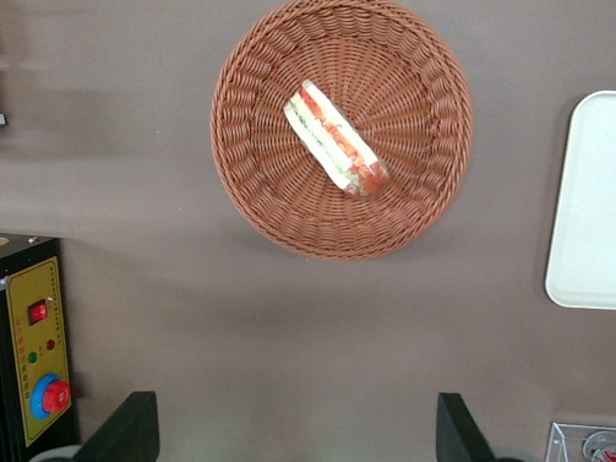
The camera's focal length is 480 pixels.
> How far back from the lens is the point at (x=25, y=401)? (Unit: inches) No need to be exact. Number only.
24
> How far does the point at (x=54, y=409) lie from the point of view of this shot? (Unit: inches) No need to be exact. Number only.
25
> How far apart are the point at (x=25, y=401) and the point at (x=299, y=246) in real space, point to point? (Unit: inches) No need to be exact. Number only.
15
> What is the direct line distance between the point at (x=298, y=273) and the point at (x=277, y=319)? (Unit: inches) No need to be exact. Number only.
3
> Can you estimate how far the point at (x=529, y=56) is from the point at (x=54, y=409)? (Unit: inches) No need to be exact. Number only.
29
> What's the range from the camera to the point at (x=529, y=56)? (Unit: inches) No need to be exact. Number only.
21
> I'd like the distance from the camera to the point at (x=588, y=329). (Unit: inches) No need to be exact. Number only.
23
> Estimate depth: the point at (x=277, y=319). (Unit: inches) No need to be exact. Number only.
26
